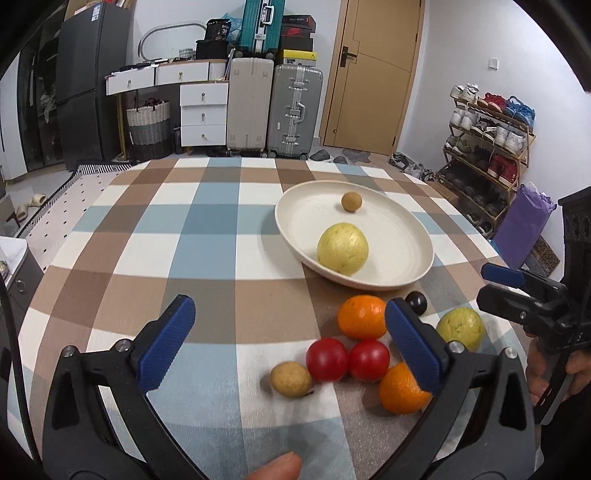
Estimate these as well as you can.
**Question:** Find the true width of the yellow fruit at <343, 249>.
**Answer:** 4.7 centimeters.

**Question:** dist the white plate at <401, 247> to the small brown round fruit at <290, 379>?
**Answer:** 21.7 centimeters.

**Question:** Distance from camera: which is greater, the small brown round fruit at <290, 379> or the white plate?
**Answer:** The white plate.

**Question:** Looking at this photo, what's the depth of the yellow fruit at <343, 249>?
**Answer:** 19.1 centimeters.

